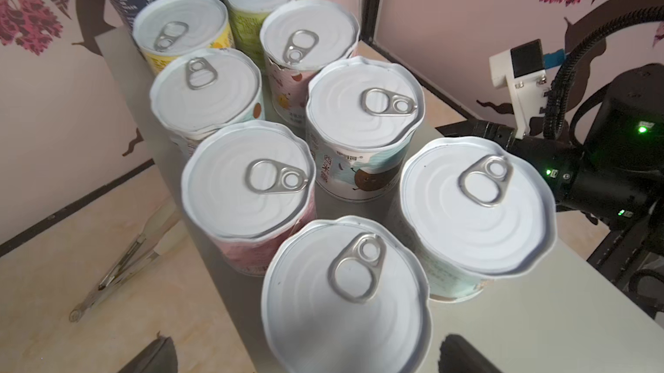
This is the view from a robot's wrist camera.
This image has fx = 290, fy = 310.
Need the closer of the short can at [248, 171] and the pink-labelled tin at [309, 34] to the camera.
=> The short can.
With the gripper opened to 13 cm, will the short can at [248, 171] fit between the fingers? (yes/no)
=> Yes.
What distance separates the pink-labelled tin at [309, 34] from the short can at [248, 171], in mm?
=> Approximately 118 mm.
